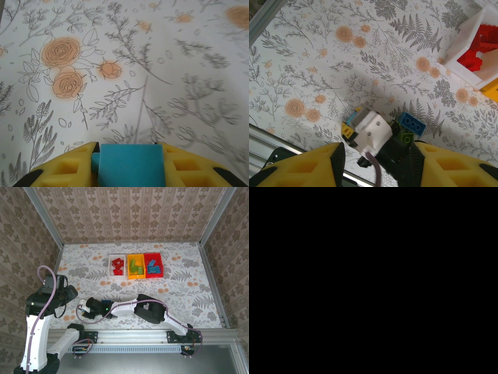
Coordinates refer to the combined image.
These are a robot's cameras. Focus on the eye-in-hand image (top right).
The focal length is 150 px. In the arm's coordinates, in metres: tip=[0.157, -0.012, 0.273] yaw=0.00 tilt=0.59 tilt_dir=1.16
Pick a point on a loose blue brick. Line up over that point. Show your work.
Loose blue brick: pixel (413, 124)
Going straight down, the gripper lands at: (353, 125)
Error right in the picture: about 0.157 m
Error up in the picture: about -0.019 m
Picture right, in the arm's axes = (cos(yaw), sin(yaw)) = (cos(0.00), sin(0.00)) = (1.000, 0.000)
Picture up, in the arm's axes = (-sin(yaw), cos(yaw)) = (0.000, 1.000)
Move = error right * picture right + error up * picture up = 0.157 * (1.000, 0.000) + (-0.019) * (0.000, 1.000) = (0.157, -0.019) m
Target = tip + move = (0.157, -0.012) + (0.157, -0.019) = (0.314, -0.031) m
Length of the move = sqrt(0.157^2 + (-0.019)^2) = 0.158 m
Lined up before moving (within 0.02 m)? 0.158 >= 0.02, so no
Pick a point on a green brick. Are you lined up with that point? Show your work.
Green brick: pixel (406, 137)
Going straight down, the gripper lands at: (353, 125)
Error right in the picture: about 0.136 m
Error up in the picture: about -0.048 m
Picture right, in the arm's axes = (cos(yaw), sin(yaw)) = (cos(0.00), sin(0.00)) = (1.000, 0.000)
Picture up, in the arm's axes = (-sin(yaw), cos(yaw)) = (0.000, 1.000)
Move = error right * picture right + error up * picture up = 0.136 * (1.000, 0.000) + (-0.048) * (0.000, 1.000) = (0.136, -0.048) m
Target = tip + move = (0.157, -0.012) + (0.136, -0.048) = (0.293, -0.060) m
Length of the move = sqrt(0.136^2 + (-0.048)^2) = 0.144 m
Lined up (within 0.02 m)? 0.144 >= 0.02, so no
